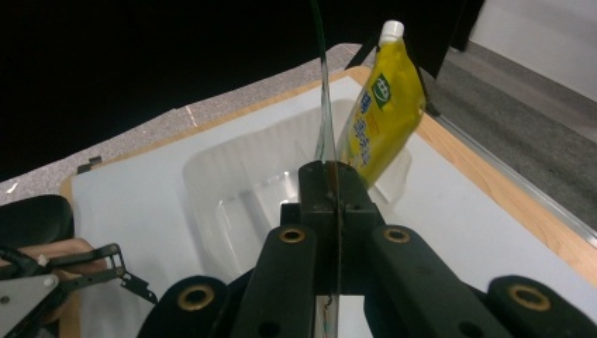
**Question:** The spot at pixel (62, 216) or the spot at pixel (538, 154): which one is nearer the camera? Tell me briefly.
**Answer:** The spot at pixel (62, 216).

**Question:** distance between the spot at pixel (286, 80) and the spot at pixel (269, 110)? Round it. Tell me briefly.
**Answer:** approx 118 cm

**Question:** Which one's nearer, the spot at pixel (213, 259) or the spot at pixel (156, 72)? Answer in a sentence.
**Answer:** Pretty sure it's the spot at pixel (213, 259).

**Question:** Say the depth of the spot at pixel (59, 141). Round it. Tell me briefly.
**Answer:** Roughly 118 cm.

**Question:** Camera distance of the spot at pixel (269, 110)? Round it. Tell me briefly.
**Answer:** About 54 cm.

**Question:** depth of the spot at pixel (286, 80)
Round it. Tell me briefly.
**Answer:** 166 cm or so.

